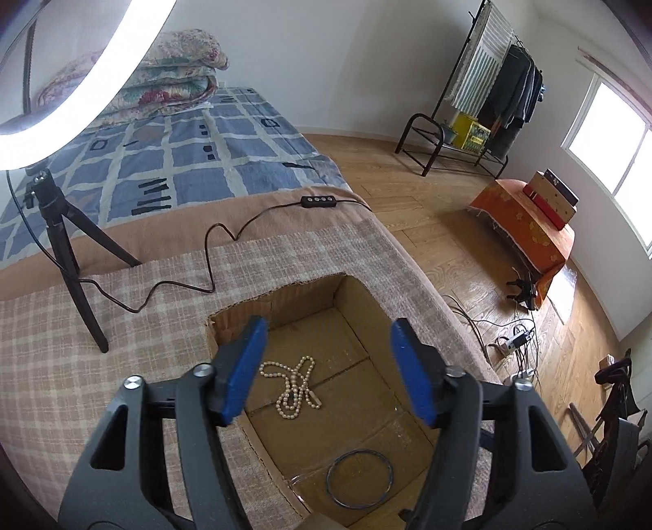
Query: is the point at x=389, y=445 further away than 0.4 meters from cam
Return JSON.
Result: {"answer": false}
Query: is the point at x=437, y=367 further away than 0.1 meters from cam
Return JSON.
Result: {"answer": false}
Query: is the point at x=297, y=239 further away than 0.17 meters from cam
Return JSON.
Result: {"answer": true}
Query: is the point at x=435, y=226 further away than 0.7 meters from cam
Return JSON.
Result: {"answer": true}
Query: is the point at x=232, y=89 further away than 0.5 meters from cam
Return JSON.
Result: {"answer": true}
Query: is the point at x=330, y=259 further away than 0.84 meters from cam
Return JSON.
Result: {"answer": false}
